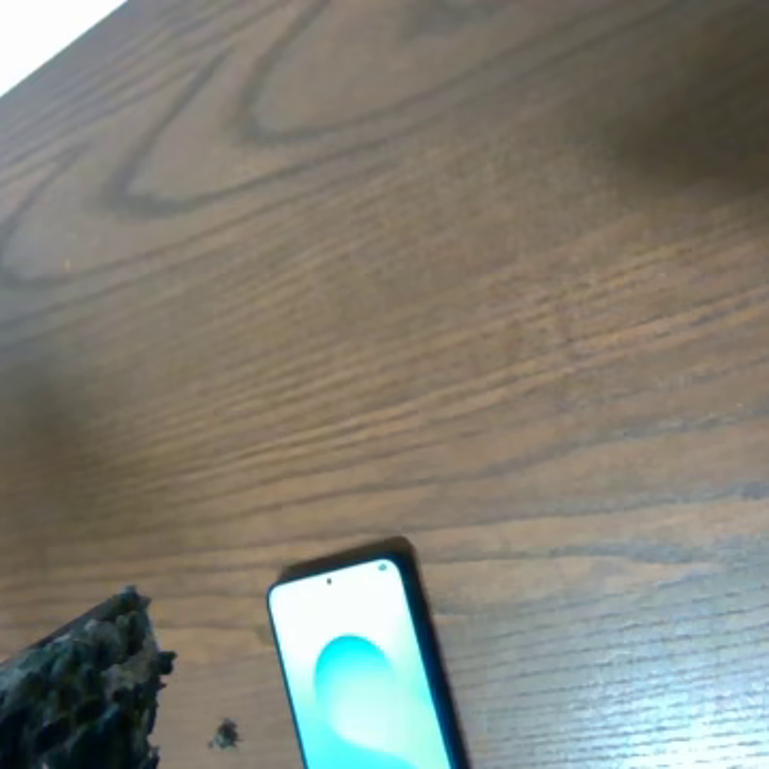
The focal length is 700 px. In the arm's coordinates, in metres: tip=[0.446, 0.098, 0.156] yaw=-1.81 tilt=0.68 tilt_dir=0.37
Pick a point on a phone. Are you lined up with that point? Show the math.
Phone: at (366, 682)
Spot straight below the gripper: (677, 528)
Error right in the image ≈ -0.126 m
Error up in the image ≈ -0.068 m
Image right, in the arm's axes = (cos(yaw), sin(yaw)) = (cos(-1.81), sin(-1.81)) = (-0.237, -0.972)
Image up, in the arm's axes = (-sin(yaw), cos(yaw)) = (0.972, -0.237)
Move = error right · image right + error up · image up = -0.126 · (-0.237, -0.972) + (-0.068) · (0.972, -0.237) = (-0.036, 0.139) m
New position = tip + move = (0.446, 0.098) + (-0.036, 0.139) = (0.410, 0.237) m
Distance to move = √((-0.036)² + 0.139²) = 0.144 m
Lined up (within 0.02 m)? 0.144 ≥ 0.02, so no
